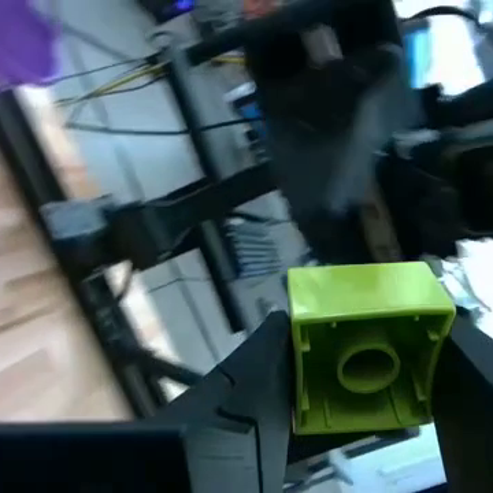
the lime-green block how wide That'd be about 29 millimeters.
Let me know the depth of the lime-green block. Somewhere near 83 millimeters.
